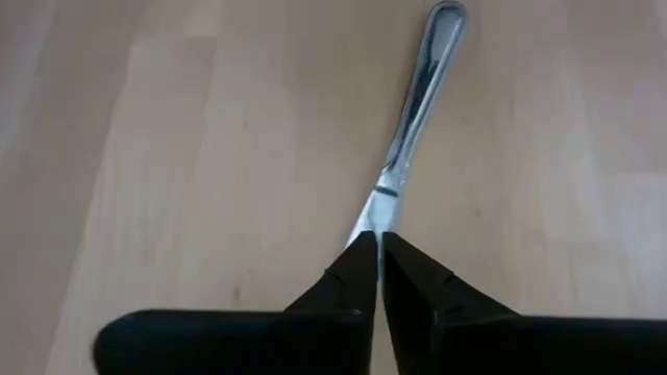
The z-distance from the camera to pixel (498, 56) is 17 centimetres.
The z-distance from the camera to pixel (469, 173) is 15 centimetres.
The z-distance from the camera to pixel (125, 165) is 16 centimetres.
